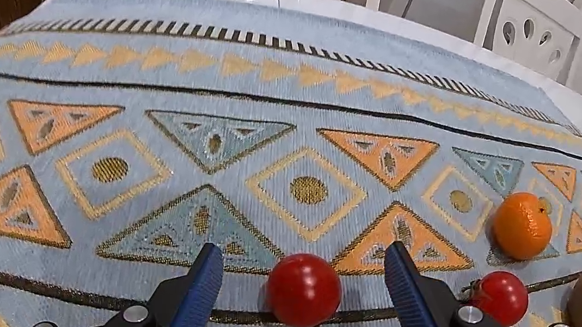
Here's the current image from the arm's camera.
The tomato at column 302, row 287 is roughly 1.1 inches across.
Between the tomato at column 302, row 287 and the big orange at column 520, row 223, the greater distance from the camera belongs to the big orange.
